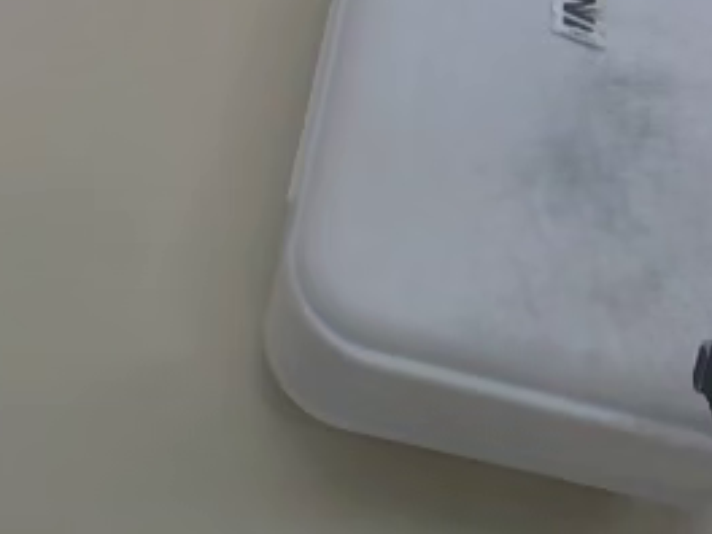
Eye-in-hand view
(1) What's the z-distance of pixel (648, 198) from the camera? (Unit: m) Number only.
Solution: 0.158
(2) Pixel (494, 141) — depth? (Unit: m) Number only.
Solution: 0.158
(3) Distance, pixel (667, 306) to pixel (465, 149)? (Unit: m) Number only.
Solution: 0.035
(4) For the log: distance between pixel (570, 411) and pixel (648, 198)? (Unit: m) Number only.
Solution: 0.037
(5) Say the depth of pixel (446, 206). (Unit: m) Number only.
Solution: 0.150
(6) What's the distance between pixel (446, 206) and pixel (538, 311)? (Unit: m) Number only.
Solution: 0.019
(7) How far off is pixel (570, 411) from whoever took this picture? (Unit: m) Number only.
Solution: 0.138
